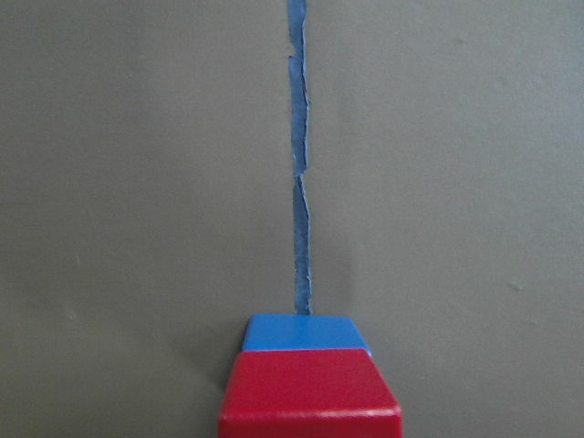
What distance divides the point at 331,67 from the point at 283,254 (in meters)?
0.094

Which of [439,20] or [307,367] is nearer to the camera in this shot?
[307,367]

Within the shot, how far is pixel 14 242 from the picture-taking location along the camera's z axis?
8.13 inches

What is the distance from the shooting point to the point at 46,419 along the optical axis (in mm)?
211

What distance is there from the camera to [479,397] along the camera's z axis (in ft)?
0.718

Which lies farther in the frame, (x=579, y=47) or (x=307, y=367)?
(x=579, y=47)

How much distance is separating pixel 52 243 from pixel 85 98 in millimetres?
72

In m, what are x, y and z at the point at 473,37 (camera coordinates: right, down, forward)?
(0.089, -0.091, 0.209)

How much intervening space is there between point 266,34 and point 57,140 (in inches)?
4.47

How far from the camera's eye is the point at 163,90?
8.08 inches

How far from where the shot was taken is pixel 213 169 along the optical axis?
20.8 cm

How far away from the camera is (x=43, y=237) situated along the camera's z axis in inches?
8.14

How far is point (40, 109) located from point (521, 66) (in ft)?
0.776

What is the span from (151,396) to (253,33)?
18.6 cm

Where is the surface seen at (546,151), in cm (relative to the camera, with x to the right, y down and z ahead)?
(12.8, -3.5, 21.4)

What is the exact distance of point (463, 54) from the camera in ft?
0.687

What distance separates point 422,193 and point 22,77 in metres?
0.202

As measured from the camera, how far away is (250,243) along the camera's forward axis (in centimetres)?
21.1

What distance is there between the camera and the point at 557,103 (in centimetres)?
21.3

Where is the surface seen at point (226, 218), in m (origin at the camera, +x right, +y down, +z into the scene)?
(-0.032, -0.001, 0.210)
